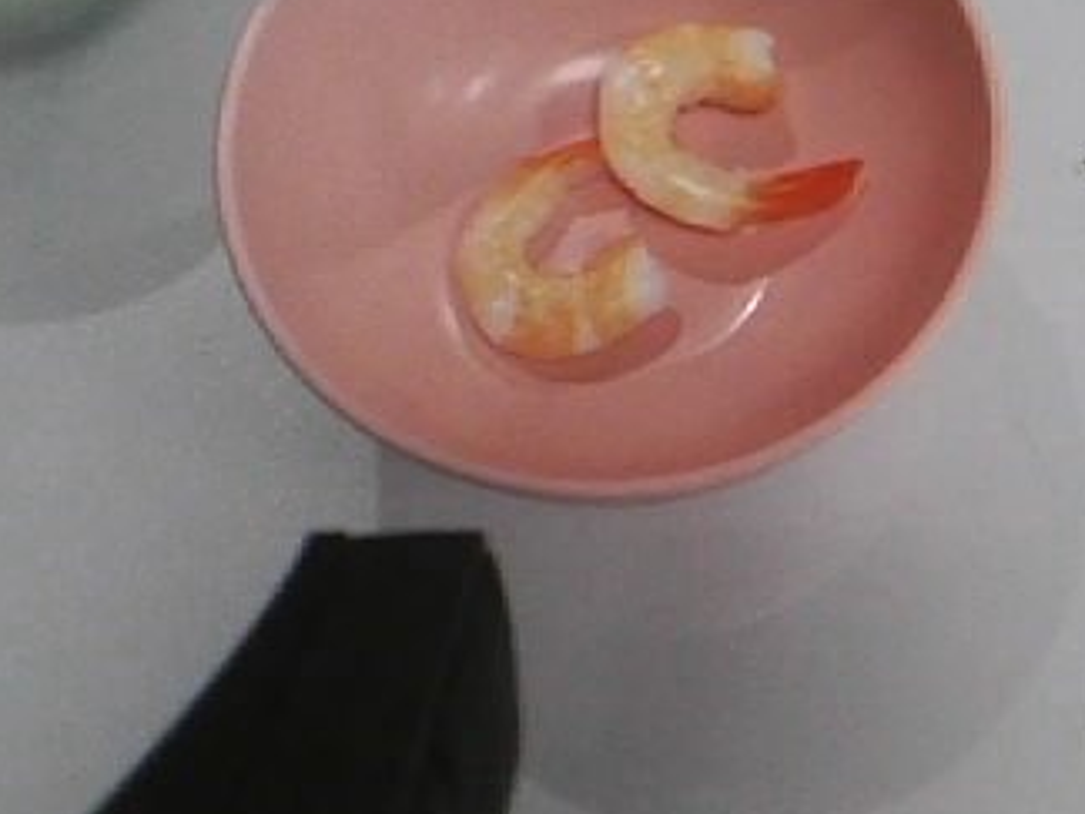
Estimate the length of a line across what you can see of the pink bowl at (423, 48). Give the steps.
Physical span ≈ 13.3 cm
Edges: (219, 152), (999, 152)
Apparent span = 999 - 219 = 780 px
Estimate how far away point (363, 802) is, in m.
0.09
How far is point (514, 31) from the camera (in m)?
0.33
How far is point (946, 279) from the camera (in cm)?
27.7
